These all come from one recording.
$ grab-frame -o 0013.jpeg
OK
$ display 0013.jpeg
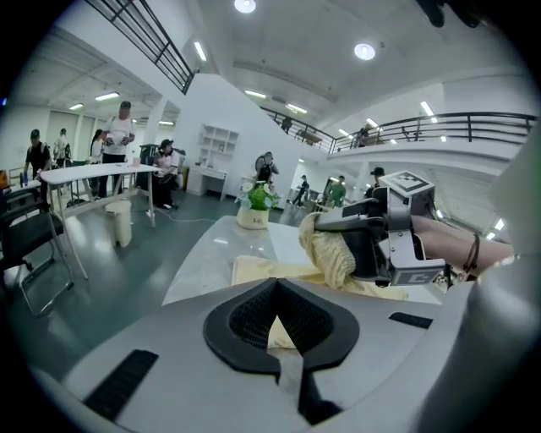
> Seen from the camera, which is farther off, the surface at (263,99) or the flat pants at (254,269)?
the surface at (263,99)
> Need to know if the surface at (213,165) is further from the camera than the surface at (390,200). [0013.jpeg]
yes
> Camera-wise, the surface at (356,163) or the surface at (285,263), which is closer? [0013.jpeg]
the surface at (285,263)
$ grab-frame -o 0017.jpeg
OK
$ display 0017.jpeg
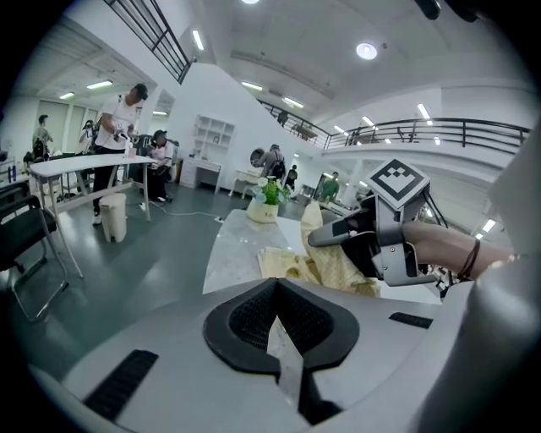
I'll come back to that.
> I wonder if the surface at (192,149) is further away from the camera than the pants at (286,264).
yes
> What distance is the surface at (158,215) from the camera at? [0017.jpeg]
1.42 metres
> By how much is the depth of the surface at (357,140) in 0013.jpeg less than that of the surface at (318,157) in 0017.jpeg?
1.63 metres
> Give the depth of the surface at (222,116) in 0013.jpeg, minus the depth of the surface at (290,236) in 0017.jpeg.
2.45 metres
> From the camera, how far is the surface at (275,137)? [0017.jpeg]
3.45 metres
